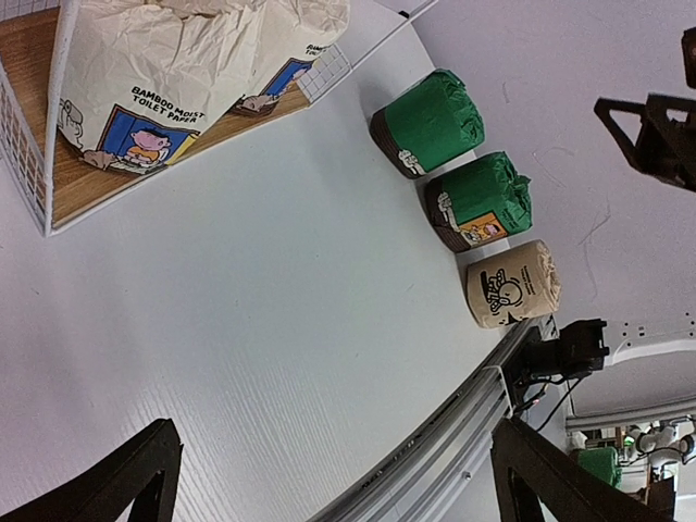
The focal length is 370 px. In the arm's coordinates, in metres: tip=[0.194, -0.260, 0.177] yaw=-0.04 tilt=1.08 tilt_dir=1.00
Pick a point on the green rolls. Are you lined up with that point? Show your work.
Green rolls: pixel (430, 120)
Spot straight below the gripper: (157, 413)
Error right in the picture ≈ 0.221 m
Error up in the picture ≈ 0.327 m
Picture right, in the arm's axes = (cos(yaw), sin(yaw)) = (cos(-0.04), sin(-0.04)) = (0.999, -0.040)
Picture up, in the arm's axes = (-sin(yaw), cos(yaw)) = (0.040, 0.999)
Move = error right · picture right + error up · picture up = 0.221 · (0.999, -0.040) + 0.327 · (0.040, 0.999) = (0.234, 0.318) m
Goal = tip + move = (0.194, -0.260) + (0.234, 0.318) = (0.428, 0.058) m
Distance to move = √(0.234² + 0.318²) = 0.395 m
Lined up (within 0.02 m)? 0.395 ≥ 0.02, so no
